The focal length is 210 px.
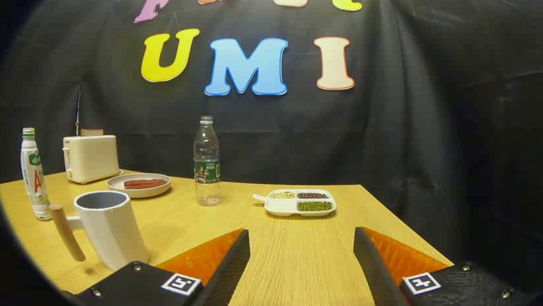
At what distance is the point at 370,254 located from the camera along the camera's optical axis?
0.332 ft

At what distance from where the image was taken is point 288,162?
31.91 inches

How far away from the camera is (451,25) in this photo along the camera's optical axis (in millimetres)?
509

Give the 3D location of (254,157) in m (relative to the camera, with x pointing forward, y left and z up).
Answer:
(0.824, 0.068, -0.022)

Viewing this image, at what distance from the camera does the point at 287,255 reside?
0.276 m

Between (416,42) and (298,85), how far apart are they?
0.546 metres

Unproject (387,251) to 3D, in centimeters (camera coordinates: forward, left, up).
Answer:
(10.2, -6.6, -6.9)

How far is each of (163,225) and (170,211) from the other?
0.277 feet

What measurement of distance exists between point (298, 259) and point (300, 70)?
2.414 ft

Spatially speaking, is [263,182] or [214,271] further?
[263,182]

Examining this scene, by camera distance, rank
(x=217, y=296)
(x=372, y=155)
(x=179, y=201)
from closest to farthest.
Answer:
(x=217, y=296)
(x=179, y=201)
(x=372, y=155)

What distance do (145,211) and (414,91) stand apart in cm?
95.5

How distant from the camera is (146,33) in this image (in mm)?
812

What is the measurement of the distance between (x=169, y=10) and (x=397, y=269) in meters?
1.321

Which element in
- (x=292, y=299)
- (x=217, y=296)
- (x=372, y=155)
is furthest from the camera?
(x=372, y=155)

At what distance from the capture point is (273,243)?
1.042 ft

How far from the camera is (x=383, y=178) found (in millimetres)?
748

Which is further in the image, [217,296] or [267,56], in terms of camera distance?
[267,56]

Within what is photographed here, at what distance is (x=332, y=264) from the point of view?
0.242 meters

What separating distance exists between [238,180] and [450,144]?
84.8cm

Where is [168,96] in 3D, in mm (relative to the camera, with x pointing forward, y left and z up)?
(835, 461, 273)

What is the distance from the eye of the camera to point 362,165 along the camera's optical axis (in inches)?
30.62

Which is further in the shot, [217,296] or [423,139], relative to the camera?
[423,139]
